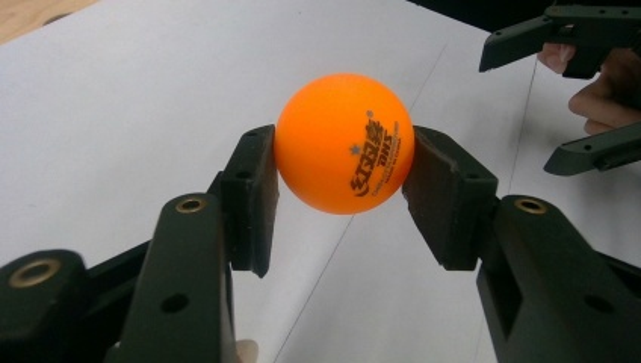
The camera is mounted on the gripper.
Quick sanity check: the orange ball @ (343, 141) more than 1 inch out from the camera? Write 1 for yes and 0 for no.
1
Judging from the image, how far is the orange ball @ (343, 141) from pixel (46, 244) (inches)?
7.2
pixel (425, 118) further from lens than pixel (46, 244)
Write 1 for yes and 0 for no.
1
Checking: how far is pixel (188, 319) from pixel (425, 118) (inches)?
10.4
what is distance between pixel (401, 288) and pixel (106, 303)
Report lengths in inches.
6.2
If I drew a straight line from pixel (295, 295) to pixel (548, 106), how long would it be (inches)?
11.7
